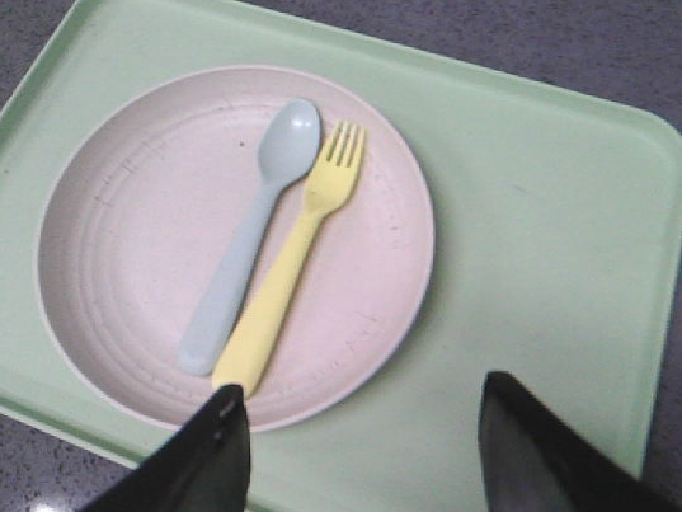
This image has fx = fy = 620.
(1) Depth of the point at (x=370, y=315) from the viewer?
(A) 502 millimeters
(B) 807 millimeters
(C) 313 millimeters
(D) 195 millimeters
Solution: (C) 313 millimeters
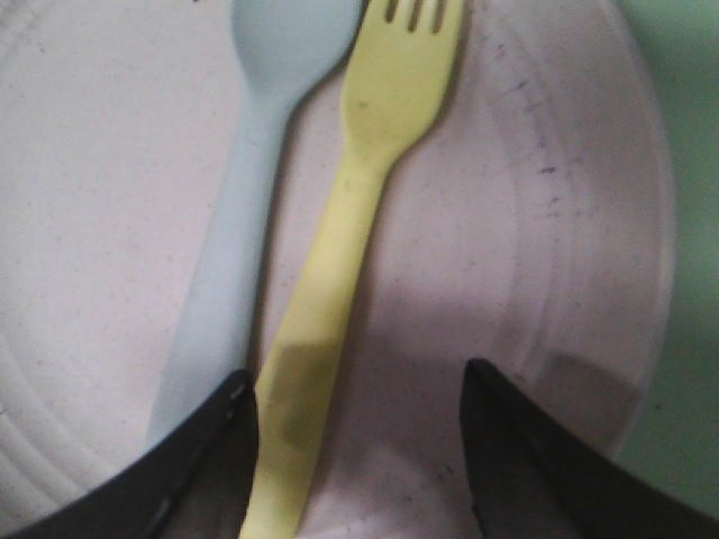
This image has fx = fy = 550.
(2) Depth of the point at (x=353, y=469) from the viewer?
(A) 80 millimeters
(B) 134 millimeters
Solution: (B) 134 millimeters
